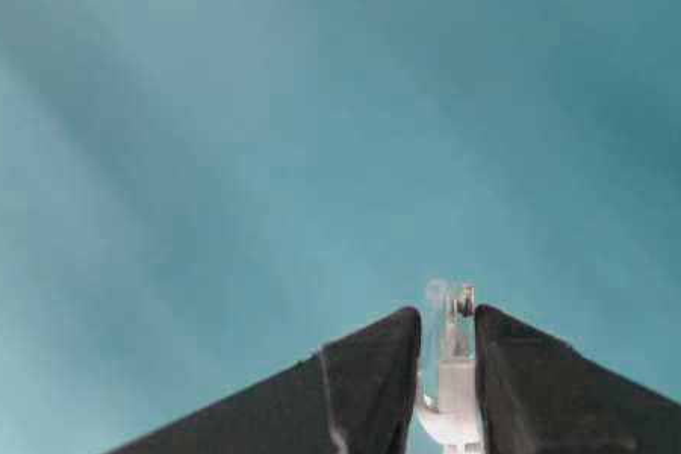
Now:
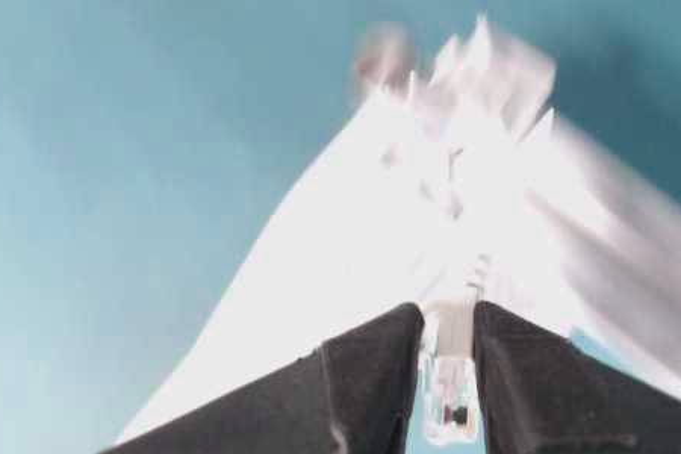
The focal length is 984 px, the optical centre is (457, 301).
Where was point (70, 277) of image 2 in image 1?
out of view
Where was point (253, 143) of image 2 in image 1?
out of view
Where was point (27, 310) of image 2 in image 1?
out of view
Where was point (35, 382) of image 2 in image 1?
out of view
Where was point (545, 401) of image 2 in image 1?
on the gripper
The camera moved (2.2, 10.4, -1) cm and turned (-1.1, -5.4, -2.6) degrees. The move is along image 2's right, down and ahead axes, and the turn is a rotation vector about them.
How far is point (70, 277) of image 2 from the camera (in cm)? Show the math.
Same point in image 1: out of view, so can't triangulate
Estimated depth ≈ 26.2 cm
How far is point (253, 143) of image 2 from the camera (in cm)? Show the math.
Same point in image 1: out of view, so can't triangulate
Estimated depth ≈ 25.3 cm
